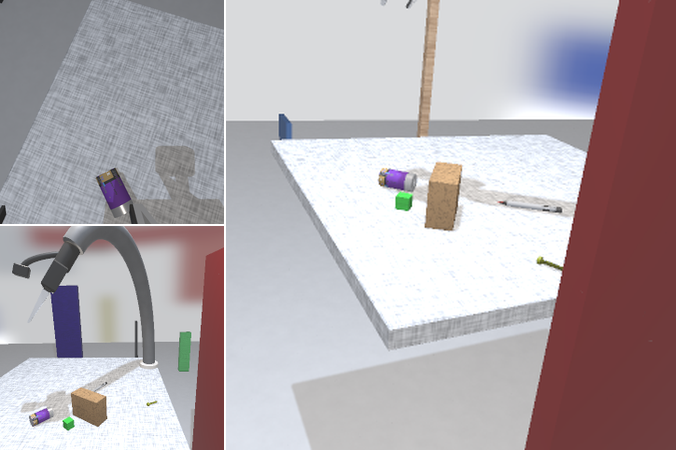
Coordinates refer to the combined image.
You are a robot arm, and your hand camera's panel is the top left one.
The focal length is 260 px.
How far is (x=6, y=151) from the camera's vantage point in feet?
4.324

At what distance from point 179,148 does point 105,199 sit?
139mm

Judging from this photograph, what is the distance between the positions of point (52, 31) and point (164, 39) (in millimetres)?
1220

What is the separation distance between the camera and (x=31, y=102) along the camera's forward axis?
1.404 m

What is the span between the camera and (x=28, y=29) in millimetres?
1538

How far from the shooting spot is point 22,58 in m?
1.479

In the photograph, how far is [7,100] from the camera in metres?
1.400

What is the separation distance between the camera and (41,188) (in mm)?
383

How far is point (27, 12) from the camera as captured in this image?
157.3 cm

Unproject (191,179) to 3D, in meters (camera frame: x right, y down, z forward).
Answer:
(0.119, 0.102, 0.399)

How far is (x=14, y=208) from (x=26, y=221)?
0.027m

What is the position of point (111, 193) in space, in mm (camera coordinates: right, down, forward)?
(-1, 113, 357)

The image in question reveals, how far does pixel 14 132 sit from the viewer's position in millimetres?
1349

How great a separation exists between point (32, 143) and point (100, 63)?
0.590 feet

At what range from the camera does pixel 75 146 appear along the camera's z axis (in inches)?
15.93

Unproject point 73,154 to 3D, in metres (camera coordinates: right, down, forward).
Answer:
(-0.061, 0.067, 0.401)
